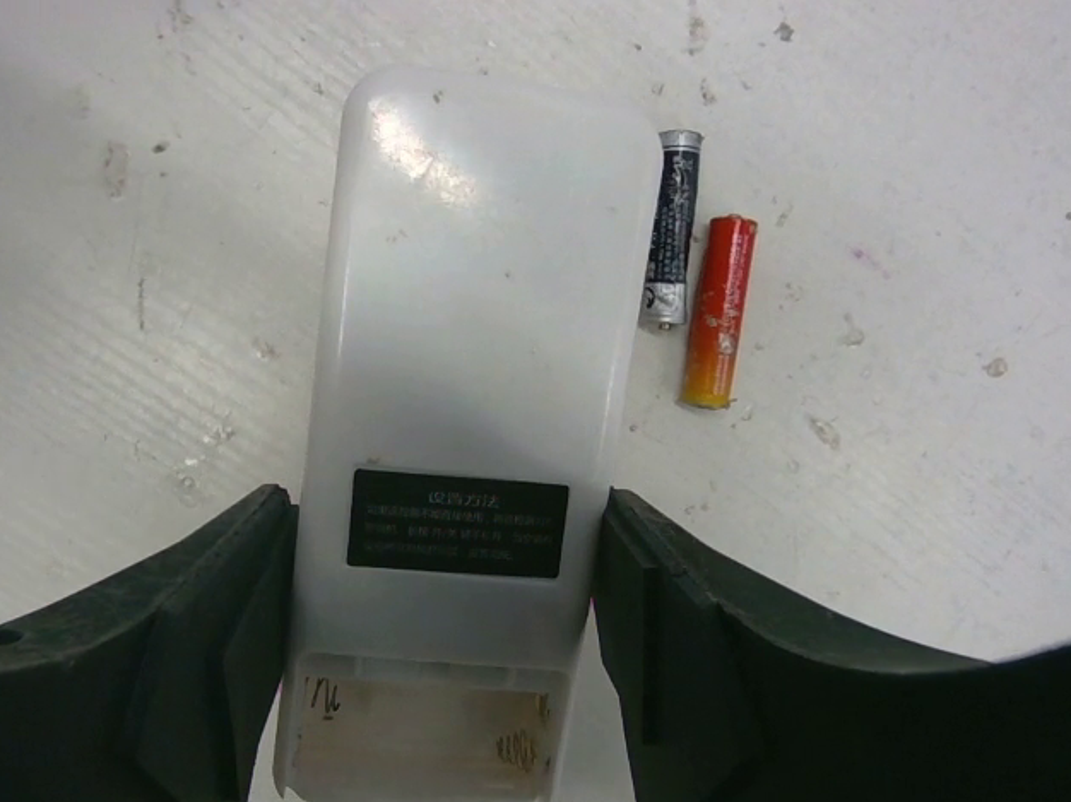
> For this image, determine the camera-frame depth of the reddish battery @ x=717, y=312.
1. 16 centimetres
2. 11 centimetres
1
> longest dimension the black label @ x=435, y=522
4 centimetres
